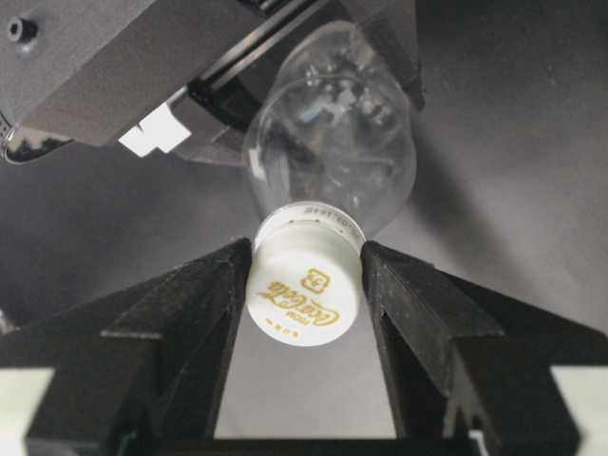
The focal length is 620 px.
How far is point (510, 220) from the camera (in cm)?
35.7
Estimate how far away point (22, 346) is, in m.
0.084
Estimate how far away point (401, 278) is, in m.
0.118
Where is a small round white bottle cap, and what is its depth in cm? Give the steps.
Pixel: (305, 289)
Opposite edges: (304, 346), (306, 201)
Size in pixels = √((306 − 304)² + (346 − 201)²) = 145 px
Physical size ≈ 3.8 cm
Distance from the camera = focal length × physical size ÷ size in pixels = 620 × 3.8 ÷ 145 = 16.2 cm
